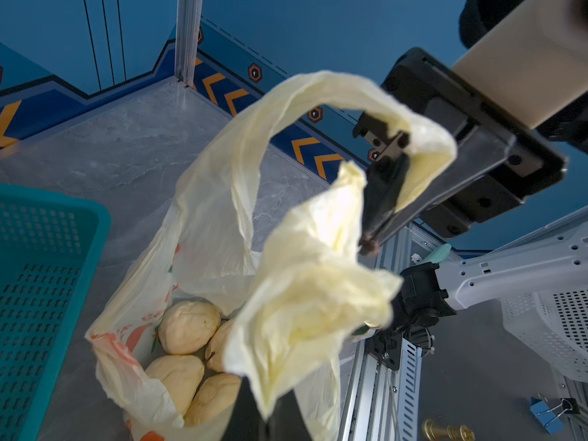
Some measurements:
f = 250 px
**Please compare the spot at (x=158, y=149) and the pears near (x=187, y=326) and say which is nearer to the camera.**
The pears near (x=187, y=326)

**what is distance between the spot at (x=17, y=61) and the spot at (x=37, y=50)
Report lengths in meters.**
0.036 meters

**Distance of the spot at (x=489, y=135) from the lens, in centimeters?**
13.2 centimeters

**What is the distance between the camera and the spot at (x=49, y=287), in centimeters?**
31.4 centimeters

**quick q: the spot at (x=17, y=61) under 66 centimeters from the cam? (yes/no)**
Yes

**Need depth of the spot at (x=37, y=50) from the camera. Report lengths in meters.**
0.371 meters

